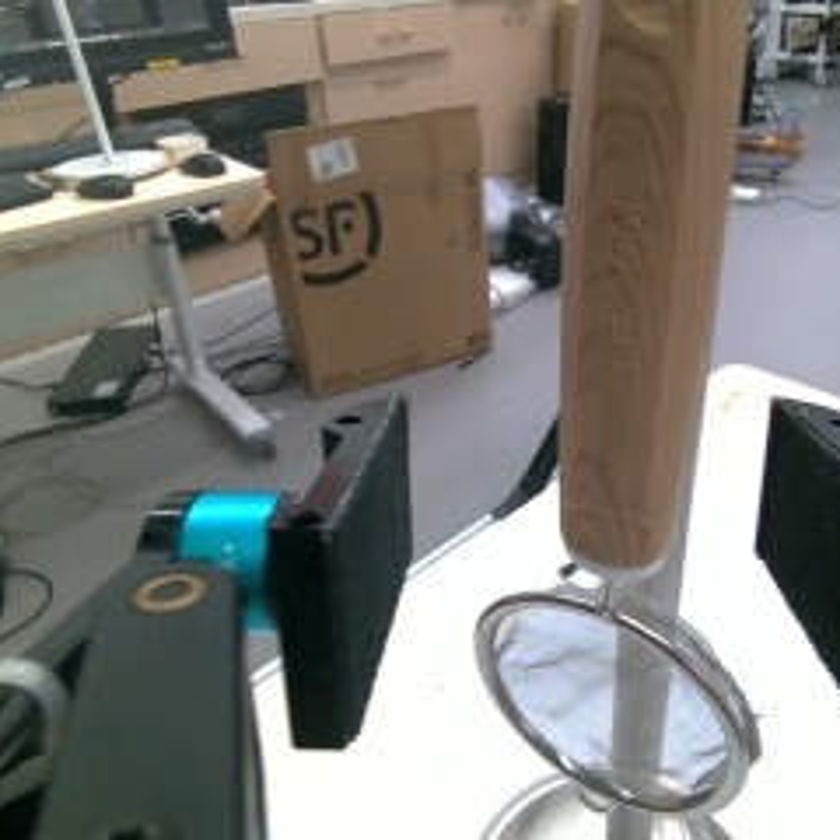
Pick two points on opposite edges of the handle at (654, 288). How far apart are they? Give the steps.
Physical size ≈ 2.3 cm
Edges: (569, 280), (715, 294)
Apparent size = √((715 - 569)² + (294 - 280)²) = 147 px
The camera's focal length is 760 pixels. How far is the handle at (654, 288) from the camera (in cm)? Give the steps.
Depth = focal length × physical size / apparent size = 760 × 2.3 / 147 = 11.9 cm
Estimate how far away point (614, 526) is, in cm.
12.4
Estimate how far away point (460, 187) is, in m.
1.90
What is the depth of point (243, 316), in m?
2.39
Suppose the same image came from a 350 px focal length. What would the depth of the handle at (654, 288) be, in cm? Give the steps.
Depth = focal length × physical size / apparent size = 350 × 2.3 / 147 = 5.5 cm
